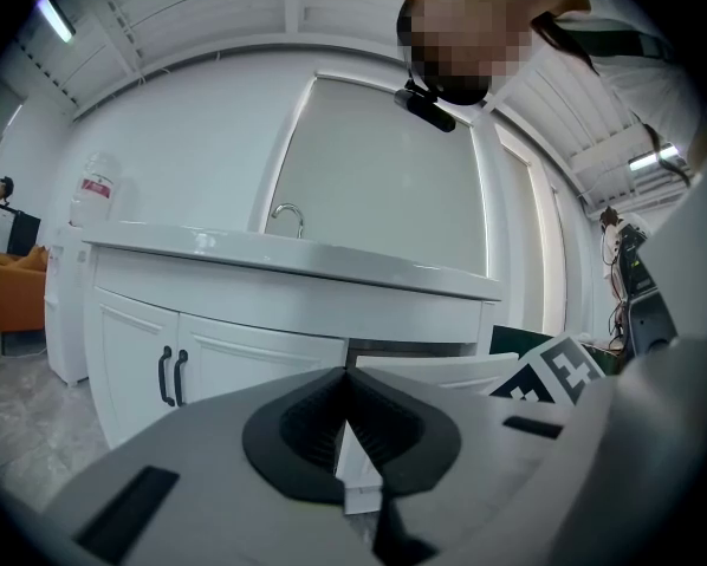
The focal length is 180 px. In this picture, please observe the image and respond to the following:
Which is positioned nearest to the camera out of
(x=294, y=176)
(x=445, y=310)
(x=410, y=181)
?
(x=445, y=310)

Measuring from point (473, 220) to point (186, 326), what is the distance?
158.8cm

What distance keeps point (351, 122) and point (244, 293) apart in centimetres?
140.9

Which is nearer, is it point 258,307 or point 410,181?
point 258,307

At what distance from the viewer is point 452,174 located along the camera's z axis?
1149 mm

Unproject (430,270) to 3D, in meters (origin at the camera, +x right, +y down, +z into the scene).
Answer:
(0.139, -0.023, 0.307)

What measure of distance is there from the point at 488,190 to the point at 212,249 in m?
1.742

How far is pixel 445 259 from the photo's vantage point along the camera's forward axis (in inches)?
42.51

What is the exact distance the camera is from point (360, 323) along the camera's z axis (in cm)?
28.5

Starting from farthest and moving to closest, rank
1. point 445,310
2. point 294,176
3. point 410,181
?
1. point 410,181
2. point 294,176
3. point 445,310

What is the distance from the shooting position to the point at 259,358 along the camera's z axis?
24.9cm

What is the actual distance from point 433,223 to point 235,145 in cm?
124.5

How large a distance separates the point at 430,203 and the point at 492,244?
563 mm

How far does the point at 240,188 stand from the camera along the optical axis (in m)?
0.692

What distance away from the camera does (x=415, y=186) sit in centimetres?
107.2

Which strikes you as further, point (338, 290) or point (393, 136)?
point (393, 136)

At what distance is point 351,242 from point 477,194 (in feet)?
3.707

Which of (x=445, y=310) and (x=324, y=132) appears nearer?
(x=445, y=310)

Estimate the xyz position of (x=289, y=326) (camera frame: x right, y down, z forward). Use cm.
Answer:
(-9.9, 6.8, 26.2)

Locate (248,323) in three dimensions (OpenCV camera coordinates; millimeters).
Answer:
(-162, 63, 249)

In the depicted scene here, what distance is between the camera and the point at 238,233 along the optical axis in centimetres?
22.9

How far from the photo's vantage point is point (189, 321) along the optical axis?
226mm

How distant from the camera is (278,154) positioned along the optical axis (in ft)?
2.729
